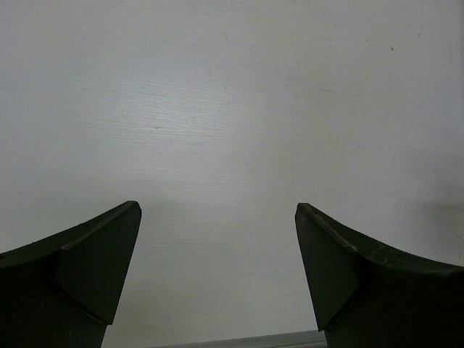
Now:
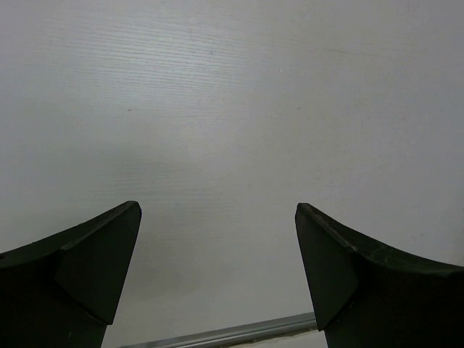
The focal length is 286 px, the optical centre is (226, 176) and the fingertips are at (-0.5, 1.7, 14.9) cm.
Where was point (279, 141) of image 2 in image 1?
[281, 161]
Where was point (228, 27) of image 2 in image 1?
[239, 68]
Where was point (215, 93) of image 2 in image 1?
[228, 118]
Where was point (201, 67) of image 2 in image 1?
[216, 97]
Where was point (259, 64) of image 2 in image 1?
[264, 98]
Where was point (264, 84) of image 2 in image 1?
[268, 113]
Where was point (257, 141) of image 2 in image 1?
[262, 160]
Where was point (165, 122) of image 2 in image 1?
[185, 139]
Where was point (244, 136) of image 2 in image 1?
[251, 155]
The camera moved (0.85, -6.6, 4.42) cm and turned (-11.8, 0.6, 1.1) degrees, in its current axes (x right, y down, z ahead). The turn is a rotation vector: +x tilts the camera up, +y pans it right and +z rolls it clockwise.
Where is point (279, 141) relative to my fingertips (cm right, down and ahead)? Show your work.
Match in image 1: (281, 161)
Lens distortion: small
With the camera's turn undone = (281, 161) rotated by (11.8, -0.6, -1.1) degrees = (279, 99)
Shift in y = 99 - 141 = -42 px
Pixels from centre = 99 - 176 = -77 px
Depth = (focal length * move down - pixels from centre * move ahead) / shift = (286 * (-6.6) - (-77) * 4.42) / (-42) = (-1887.6 - (-340.34)) / (-42) = -1547.26 / (-42) = 36.8 cm
Right of the camera = (x - centre x) * depth / focal length = (279 - 226) * 36.8 / 286 = 6.8 cm
Down from the camera = (y - centre y) * depth / focal length = (141 - 176) * 36.8 / 286 = -4.5 cm
Offset = (right, down, depth) - fingertips = (6.8, -4.5, 36.8) - (-0.5, 1.7, 14.9) = (7.3, -6.2, 21.9) cm
Would closing now pinch that exact spot? no
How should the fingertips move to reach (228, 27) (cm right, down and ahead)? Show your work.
Match in image 1: (239, 68)
Lens distortion: small
With the camera's turn undone = (239, 68) rotated by (11.8, -0.6, -1.1) degrees = (234, -6)
Shift in y = -6 - 27 = -33 px
Pixels from centre = -6 - 176 = -182 px
Depth = (focal length * move down - pixels from centre * move ahead) / shift = (286 * (-6.6) - (-182) * 4.42) / (-33) = (-1887.6 - (-804.44)) / (-33) = -1083.16 / (-33) = 32.8 cm
Right of the camera: about 0.2 cm
Down from the camera: about -17.3 cm
Offset = (right, down, depth) - fingertips = (0.2, -17.3, 32.8) - (-0.5, 1.7, 14.9) = (0.7, -19.0, 17.9) cm
Would closing now pinch that exact spot? no
